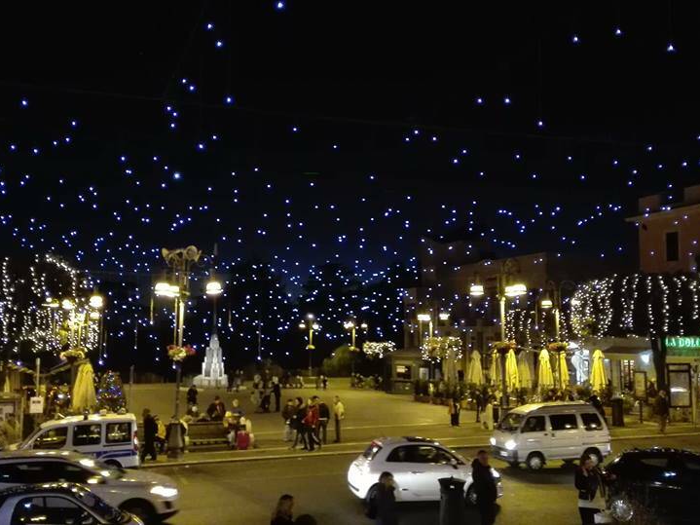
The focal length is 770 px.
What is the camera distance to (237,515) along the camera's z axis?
14504 millimetres

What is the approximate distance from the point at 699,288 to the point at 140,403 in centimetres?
2922

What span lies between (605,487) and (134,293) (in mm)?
54295

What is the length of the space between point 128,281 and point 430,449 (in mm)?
49189

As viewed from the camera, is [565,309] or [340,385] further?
[340,385]

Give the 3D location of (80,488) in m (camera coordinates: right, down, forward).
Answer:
(-3.95, 3.31, 11.24)

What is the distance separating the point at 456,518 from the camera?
11530mm

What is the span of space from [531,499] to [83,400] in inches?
654

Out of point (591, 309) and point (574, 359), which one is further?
point (574, 359)

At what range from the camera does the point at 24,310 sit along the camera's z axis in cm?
4003

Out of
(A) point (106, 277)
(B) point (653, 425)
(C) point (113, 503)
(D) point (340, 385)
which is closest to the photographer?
(C) point (113, 503)

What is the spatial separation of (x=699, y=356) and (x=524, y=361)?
8.09m

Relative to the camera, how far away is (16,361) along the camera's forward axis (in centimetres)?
4350

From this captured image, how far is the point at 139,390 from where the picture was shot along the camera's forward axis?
5521 centimetres

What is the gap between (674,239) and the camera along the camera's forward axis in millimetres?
40041

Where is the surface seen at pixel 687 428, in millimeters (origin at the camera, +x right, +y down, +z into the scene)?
(13007, 6375, 29833)

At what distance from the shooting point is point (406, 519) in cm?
1445

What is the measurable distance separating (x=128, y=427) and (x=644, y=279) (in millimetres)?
22727

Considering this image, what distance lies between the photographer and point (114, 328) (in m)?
77.3

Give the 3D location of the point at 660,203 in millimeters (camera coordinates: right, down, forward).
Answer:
(16455, -3147, 41037)

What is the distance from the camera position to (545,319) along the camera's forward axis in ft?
145

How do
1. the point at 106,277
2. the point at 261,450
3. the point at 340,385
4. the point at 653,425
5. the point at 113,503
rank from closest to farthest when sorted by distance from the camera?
1. the point at 113,503
2. the point at 261,450
3. the point at 653,425
4. the point at 106,277
5. the point at 340,385

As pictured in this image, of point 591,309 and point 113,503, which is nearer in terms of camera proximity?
point 113,503
